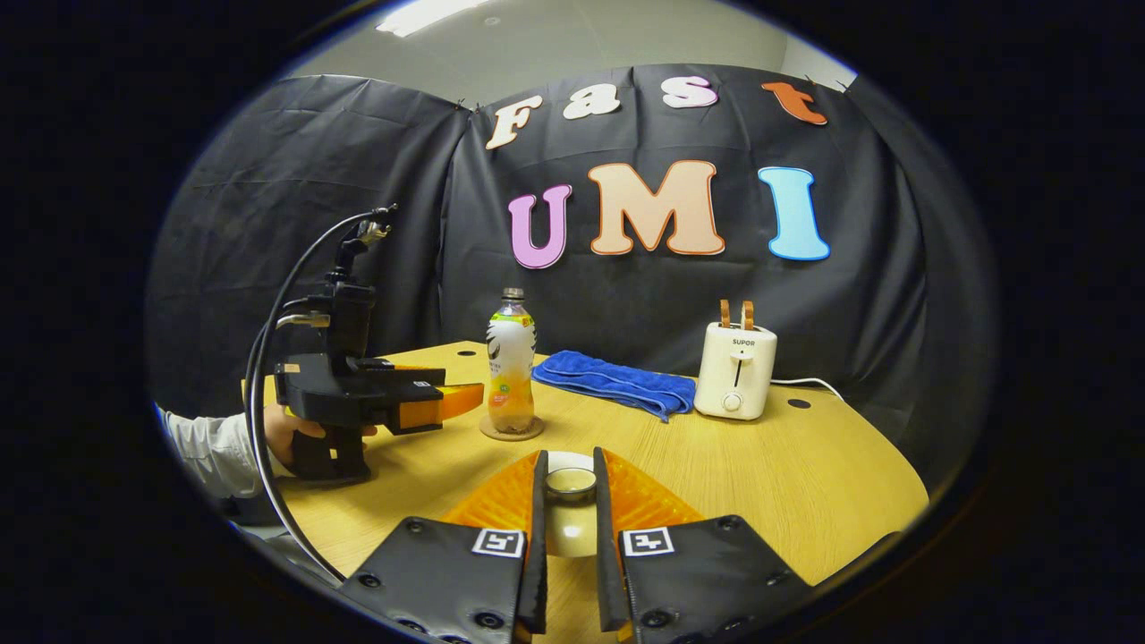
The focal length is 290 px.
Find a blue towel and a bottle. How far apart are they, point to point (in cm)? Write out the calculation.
Blue towel: at (646, 390), depth ≈ 49.7 cm
Bottle: at (511, 334), depth ≈ 33.0 cm
Offset in the image plane ≈ 23.6 cm
Depth offset = 49.7 − 33.0 = 16.7 cm
Straight-line distance = √(offset in the image plane² + depth offset²) = √(23.6² + 16.7²) = 28.9 cm
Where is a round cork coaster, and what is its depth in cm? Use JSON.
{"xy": [487, 427], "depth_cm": 36.6}
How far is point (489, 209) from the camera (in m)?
1.058
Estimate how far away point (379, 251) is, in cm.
96.5
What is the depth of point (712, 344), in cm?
43.2
